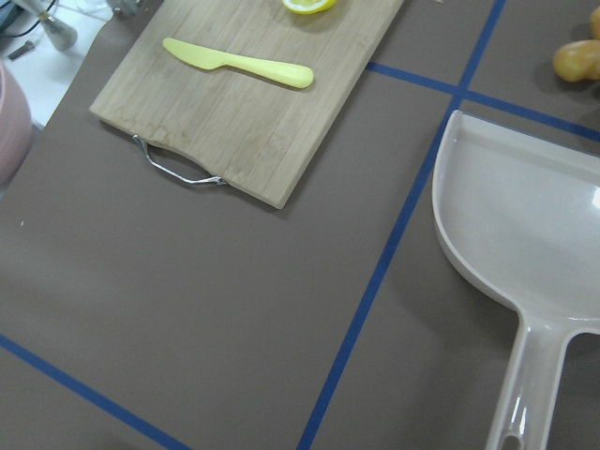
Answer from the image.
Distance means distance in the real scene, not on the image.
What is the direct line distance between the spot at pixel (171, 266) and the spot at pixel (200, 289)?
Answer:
Roughly 0.037 metres.
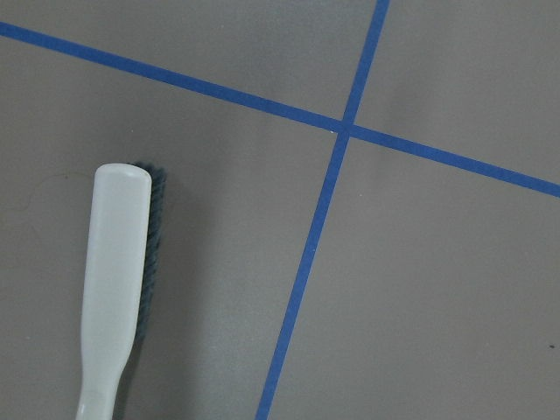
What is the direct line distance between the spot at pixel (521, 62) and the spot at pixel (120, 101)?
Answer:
Roughly 0.326 metres.
